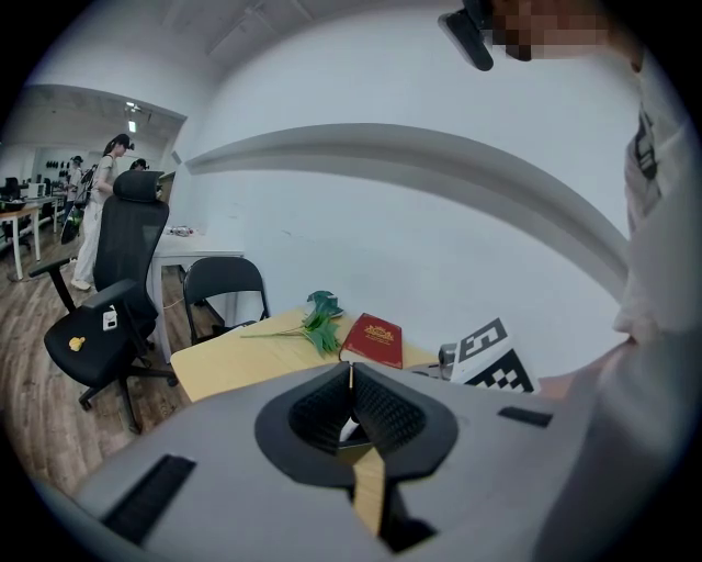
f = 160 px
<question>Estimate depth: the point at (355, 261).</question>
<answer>Around 715 mm.</answer>
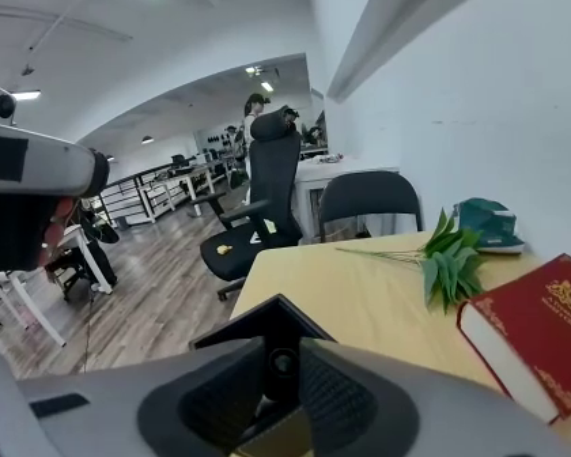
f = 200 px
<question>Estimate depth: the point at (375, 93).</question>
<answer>Around 1179 mm.</answer>
